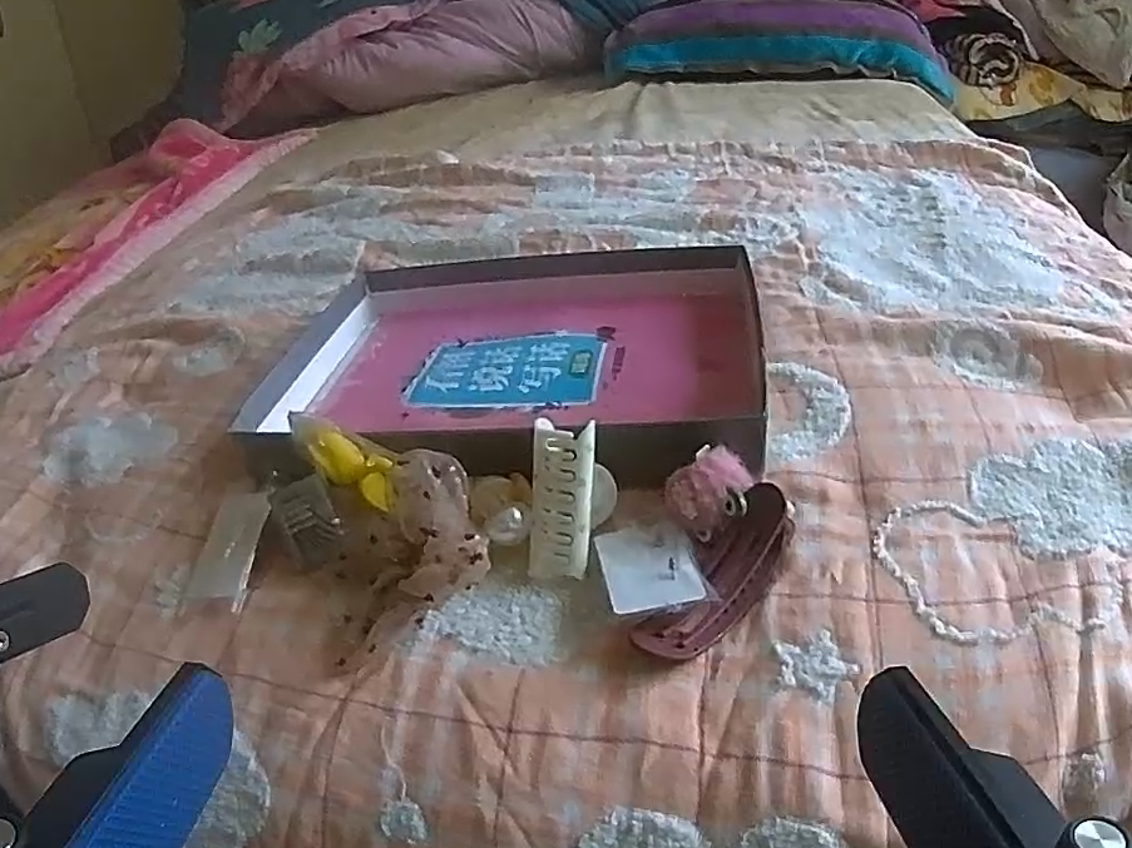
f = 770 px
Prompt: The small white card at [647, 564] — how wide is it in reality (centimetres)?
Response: 4.3 centimetres

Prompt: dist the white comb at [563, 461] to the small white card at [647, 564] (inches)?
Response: 2.4 inches

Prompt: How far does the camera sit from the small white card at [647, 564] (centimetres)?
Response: 34.2 centimetres

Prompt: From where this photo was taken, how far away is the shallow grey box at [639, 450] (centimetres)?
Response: 37.8 centimetres

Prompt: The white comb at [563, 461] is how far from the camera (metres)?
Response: 0.350 metres

